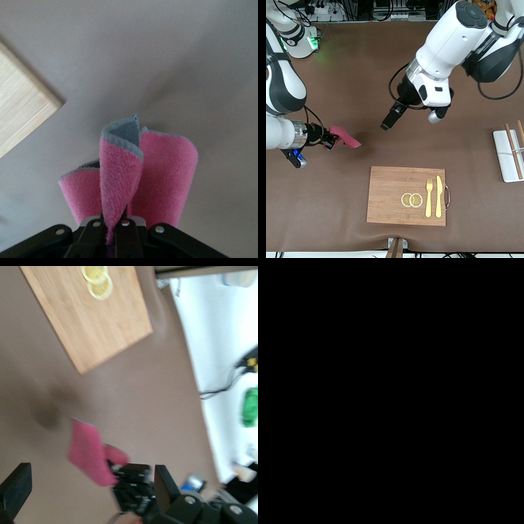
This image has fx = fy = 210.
The cloth at pixel (88, 450) has a depth from the camera of 41.3 centimetres.
In the photo, the cloth at pixel (88, 450) is found to the left of the gripper.
